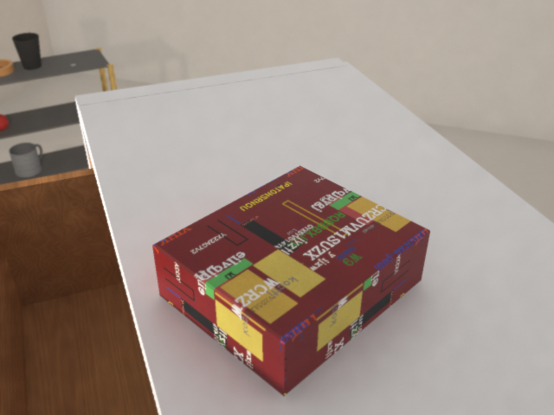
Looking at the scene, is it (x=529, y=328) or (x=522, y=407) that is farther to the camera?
(x=529, y=328)

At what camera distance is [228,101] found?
406mm

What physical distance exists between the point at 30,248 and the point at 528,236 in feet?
1.060

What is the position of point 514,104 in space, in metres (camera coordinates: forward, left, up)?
(3.488, -1.371, 0.597)

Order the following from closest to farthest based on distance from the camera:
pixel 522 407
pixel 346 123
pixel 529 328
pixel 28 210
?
pixel 522 407 → pixel 529 328 → pixel 346 123 → pixel 28 210

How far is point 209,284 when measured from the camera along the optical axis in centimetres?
21.6

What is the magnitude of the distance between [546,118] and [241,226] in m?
3.628

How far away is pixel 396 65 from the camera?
358.0 centimetres

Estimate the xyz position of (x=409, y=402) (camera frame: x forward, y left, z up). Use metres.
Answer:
(0.209, -0.046, -0.067)

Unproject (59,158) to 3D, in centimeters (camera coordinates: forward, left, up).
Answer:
(226.1, 81.4, 18.3)

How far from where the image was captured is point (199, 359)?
0.224 m

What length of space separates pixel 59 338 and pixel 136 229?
0.177 m

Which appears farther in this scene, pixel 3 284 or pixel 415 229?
pixel 3 284

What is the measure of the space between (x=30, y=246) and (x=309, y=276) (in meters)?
0.275

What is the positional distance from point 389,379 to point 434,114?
11.918ft

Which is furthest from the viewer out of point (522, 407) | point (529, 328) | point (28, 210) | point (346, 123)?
point (28, 210)

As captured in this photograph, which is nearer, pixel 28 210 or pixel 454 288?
pixel 454 288

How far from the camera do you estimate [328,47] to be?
3.655 meters

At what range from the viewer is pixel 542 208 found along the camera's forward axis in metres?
2.972

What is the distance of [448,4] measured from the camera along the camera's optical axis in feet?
10.836

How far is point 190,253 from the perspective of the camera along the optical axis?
9.06 inches

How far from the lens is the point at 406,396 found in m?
0.211

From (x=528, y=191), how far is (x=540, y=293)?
10.107ft
